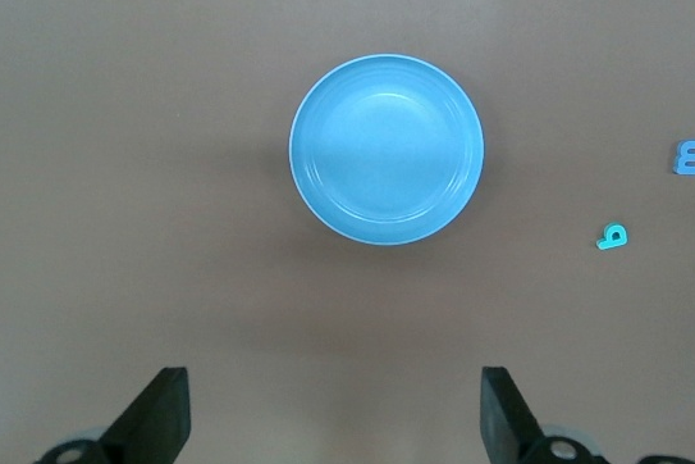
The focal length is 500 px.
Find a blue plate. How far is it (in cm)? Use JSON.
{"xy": [387, 136], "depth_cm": 51.9}
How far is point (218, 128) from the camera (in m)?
0.523
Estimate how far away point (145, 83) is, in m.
0.513
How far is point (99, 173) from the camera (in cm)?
53.8
